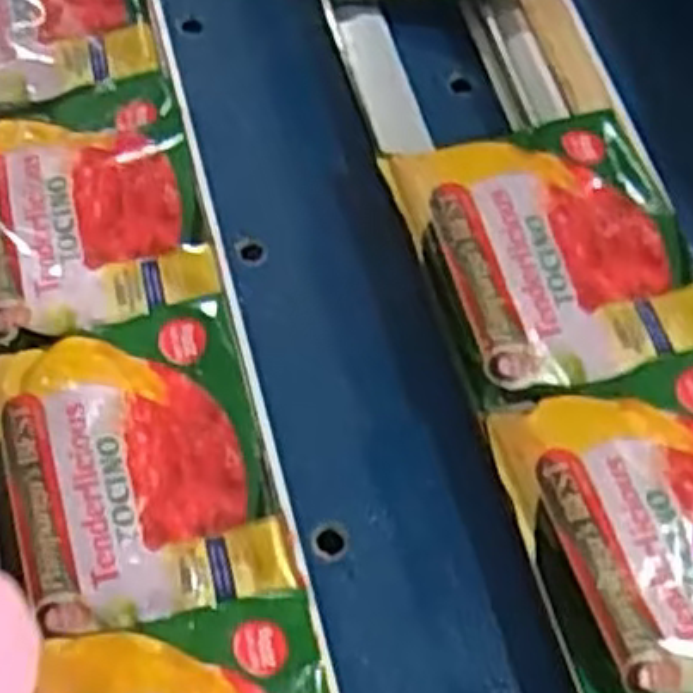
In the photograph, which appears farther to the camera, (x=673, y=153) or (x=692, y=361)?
(x=673, y=153)

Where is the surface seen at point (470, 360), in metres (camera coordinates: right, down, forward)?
(0.056, 0.006, 0.559)

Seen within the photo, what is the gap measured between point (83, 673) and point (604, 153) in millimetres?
366

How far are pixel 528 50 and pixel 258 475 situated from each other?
0.995 feet

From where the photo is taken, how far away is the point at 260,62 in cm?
65.7

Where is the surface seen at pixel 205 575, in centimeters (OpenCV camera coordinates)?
(-6.1, 9.8, 49.0)

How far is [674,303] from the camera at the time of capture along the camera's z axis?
57.7 cm

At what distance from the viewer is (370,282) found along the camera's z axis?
1.884ft

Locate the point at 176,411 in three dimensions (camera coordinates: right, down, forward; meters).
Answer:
(-0.078, 0.030, 0.518)

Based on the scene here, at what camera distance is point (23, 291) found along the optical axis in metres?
0.530

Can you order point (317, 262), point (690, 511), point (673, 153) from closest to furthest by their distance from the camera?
point (690, 511) < point (317, 262) < point (673, 153)

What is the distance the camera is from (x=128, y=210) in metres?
0.549

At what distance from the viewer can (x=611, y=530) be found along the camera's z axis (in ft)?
1.711

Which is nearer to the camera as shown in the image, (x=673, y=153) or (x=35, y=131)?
(x=35, y=131)

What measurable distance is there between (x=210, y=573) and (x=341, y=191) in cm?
22.3

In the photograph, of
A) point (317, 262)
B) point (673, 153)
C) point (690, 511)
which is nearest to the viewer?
point (690, 511)

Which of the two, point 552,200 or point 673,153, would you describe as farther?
point 673,153

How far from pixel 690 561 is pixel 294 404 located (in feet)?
0.600

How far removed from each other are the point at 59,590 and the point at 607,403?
260mm

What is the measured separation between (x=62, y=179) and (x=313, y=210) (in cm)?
13.3

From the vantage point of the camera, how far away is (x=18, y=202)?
55.6 centimetres

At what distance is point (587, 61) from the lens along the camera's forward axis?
65.3cm

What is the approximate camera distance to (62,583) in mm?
479
